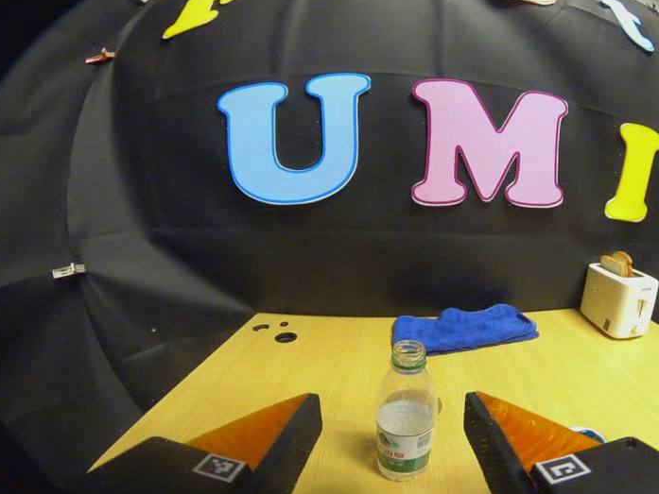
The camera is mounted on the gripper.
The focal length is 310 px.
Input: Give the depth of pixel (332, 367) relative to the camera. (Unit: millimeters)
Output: Approx. 529 millimeters.
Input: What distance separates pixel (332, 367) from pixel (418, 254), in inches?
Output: Approx. 12.6 inches.
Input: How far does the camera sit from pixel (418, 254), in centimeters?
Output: Approx. 61.9 centimeters.
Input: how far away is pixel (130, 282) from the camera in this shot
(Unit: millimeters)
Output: Approx. 649 millimeters.
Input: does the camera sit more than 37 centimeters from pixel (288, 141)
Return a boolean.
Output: True
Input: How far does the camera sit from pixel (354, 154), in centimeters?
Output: Approx. 57.1 centimeters.
